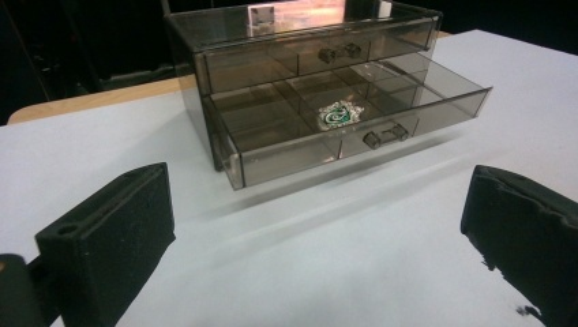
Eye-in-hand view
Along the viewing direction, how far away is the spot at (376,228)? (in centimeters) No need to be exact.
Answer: about 21 centimeters
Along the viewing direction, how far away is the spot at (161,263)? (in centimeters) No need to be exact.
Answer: about 19 centimeters
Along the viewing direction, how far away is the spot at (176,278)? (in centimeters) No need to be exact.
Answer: about 18 centimeters
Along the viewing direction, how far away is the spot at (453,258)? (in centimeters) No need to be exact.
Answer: about 19 centimeters
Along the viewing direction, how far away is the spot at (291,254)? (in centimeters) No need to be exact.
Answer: about 20 centimeters
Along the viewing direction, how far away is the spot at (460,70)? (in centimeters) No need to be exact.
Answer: about 44 centimeters
